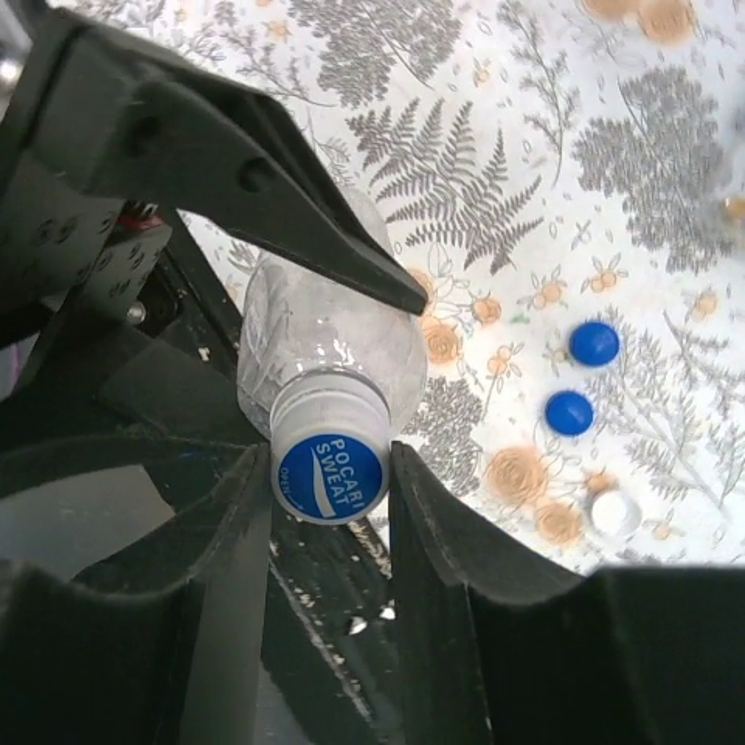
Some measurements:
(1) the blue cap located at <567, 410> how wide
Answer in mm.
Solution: 30 mm
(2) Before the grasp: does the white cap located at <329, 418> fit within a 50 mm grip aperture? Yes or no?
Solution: Yes
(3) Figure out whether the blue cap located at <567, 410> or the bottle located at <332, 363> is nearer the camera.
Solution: The bottle
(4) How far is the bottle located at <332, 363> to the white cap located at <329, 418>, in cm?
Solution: 2.8 cm
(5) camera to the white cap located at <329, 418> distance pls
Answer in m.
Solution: 0.141 m
